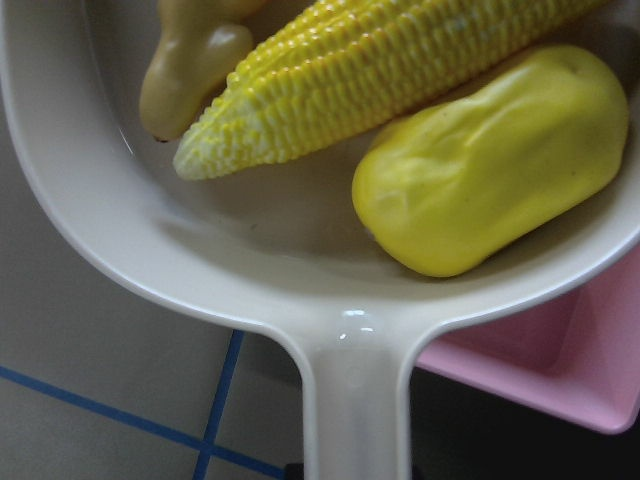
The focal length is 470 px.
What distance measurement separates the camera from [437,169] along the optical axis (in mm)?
145

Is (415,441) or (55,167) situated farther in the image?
(415,441)

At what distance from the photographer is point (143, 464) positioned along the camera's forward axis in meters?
0.408

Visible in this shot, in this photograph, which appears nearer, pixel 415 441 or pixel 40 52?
pixel 40 52

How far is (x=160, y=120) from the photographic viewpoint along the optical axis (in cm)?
17.1

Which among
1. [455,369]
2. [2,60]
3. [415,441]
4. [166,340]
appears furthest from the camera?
[166,340]

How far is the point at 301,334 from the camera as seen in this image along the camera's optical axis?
14.0 centimetres

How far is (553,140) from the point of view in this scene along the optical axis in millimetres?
141

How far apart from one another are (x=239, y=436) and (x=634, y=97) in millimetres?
364

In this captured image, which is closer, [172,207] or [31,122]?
[31,122]

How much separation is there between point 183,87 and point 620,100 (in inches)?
5.70

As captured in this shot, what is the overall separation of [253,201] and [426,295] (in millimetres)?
76

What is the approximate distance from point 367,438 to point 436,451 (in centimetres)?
27.9

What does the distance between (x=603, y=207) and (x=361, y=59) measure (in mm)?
91

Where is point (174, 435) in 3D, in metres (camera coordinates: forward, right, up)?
(0.403, -0.127, -0.167)

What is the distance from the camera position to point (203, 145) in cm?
15.9

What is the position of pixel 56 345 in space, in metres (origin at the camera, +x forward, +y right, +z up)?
(0.422, -0.240, -0.093)

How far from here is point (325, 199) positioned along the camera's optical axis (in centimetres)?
18.2

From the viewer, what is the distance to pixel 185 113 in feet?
0.559

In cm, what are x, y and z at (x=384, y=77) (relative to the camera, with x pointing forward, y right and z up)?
(14.8, 2.0, 5.2)

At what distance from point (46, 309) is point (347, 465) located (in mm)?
393

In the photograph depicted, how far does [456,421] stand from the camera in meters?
0.368

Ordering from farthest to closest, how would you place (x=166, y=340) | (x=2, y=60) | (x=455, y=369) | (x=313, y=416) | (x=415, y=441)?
(x=166, y=340) > (x=415, y=441) > (x=455, y=369) > (x=2, y=60) > (x=313, y=416)
